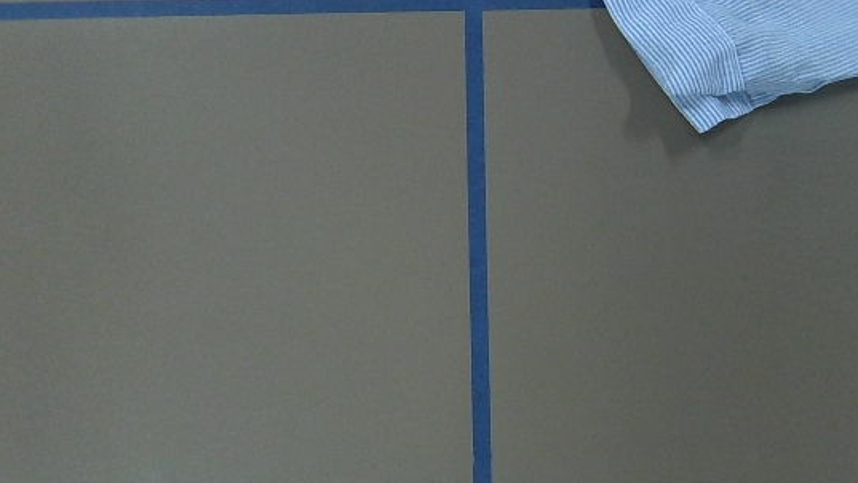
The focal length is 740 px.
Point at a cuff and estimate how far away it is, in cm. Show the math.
Position in the image: (683, 47)
Edge pixels: (641, 58), (705, 12)
Span in the image = √((705 − 641)² + (58 − 12)²) = 79 px
Real span ≈ 4.3 cm
Distance from the camera = focal length × real span / span in the image = 740 × 4.3 / 79 = 40.3 cm
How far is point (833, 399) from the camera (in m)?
0.408
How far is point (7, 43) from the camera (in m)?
0.415
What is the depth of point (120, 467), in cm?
40.6
